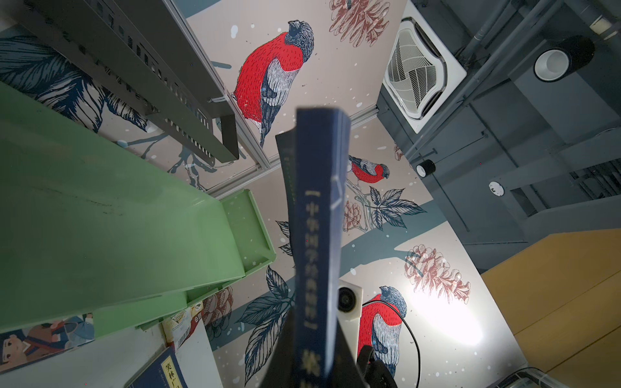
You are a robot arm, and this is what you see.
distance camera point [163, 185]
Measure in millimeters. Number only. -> 361
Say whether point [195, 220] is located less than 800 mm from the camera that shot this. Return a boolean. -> true
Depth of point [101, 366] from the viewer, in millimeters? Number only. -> 415
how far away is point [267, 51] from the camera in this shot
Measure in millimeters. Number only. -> 503
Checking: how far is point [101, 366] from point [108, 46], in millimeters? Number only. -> 531
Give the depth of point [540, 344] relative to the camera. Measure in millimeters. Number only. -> 844
